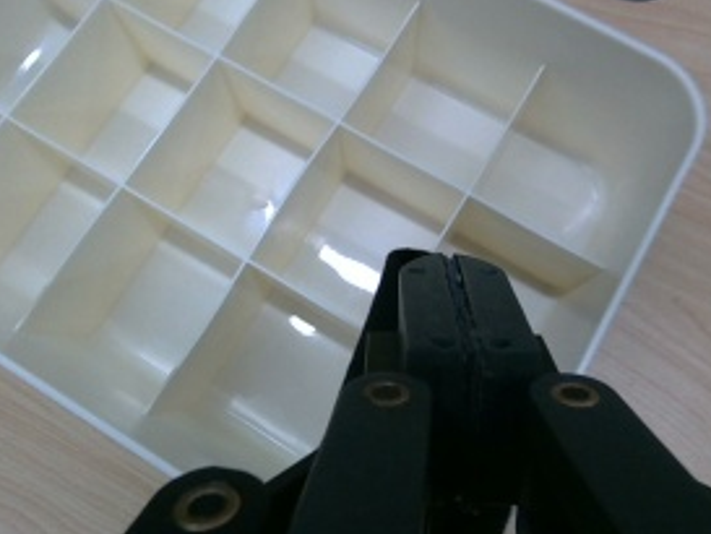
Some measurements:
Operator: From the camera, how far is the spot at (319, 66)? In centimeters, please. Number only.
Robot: 27.8
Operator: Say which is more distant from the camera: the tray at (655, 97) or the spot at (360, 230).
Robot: spot at (360, 230)
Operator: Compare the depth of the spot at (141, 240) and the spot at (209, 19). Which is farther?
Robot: spot at (209, 19)
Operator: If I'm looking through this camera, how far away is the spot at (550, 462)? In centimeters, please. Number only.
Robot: 6.3
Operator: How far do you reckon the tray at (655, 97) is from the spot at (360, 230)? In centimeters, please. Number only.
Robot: 13.0
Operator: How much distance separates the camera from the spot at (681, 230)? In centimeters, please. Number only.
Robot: 24.9
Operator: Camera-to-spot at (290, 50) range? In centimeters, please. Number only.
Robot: 27.8
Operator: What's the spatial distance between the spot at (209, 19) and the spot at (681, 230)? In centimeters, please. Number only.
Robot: 25.1
